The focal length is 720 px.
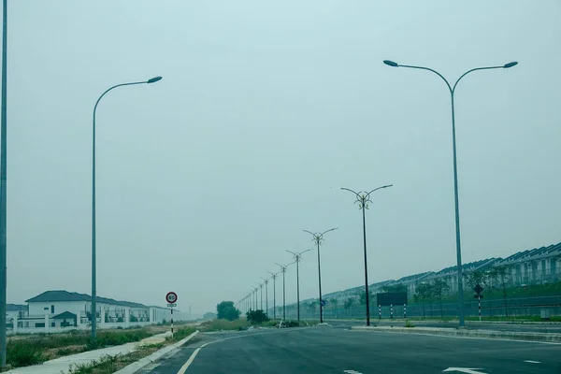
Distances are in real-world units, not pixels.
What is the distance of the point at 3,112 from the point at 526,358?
1511cm

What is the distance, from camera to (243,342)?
1457 inches

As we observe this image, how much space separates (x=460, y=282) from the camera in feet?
107

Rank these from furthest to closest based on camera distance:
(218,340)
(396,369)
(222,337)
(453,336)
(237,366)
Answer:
(222,337), (218,340), (453,336), (237,366), (396,369)

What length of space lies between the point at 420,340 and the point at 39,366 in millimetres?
15519

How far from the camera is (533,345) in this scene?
22.3m

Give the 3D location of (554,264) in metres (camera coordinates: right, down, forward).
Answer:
(29.97, 8.42, 78.62)

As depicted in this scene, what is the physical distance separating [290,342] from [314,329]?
2959 cm

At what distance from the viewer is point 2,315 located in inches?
754

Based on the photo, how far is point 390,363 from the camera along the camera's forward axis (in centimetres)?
1759

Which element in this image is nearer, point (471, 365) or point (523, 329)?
point (471, 365)

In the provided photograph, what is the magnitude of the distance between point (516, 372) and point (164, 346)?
2193 cm

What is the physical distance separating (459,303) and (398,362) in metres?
15.9

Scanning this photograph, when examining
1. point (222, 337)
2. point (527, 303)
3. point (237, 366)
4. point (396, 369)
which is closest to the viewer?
point (396, 369)

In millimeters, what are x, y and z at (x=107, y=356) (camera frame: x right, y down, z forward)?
(-5428, 5340, 22656)

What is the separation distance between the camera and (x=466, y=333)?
101 feet

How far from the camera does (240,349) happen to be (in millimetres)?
29234

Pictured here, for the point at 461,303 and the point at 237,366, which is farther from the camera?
the point at 461,303

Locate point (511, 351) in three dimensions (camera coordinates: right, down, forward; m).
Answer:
(6.41, 4.55, 19.95)

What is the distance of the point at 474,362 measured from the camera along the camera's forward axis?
16594 millimetres

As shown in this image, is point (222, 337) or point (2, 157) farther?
point (222, 337)

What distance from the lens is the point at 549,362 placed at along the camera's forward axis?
1564 centimetres

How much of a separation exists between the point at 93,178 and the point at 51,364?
1334cm
